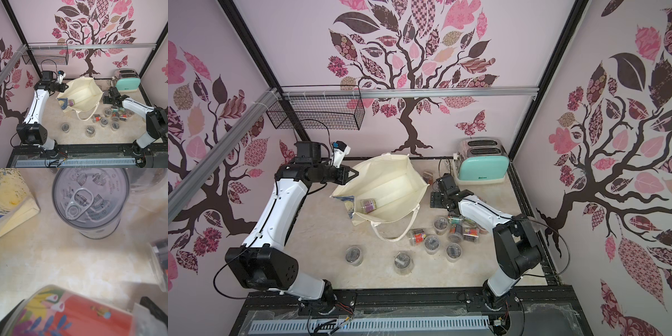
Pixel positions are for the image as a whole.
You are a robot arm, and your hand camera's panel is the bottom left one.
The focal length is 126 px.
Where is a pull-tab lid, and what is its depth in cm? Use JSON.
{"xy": [91, 190], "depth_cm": 12.2}
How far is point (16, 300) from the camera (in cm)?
20.5
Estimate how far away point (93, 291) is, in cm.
18.5
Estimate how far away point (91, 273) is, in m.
0.190
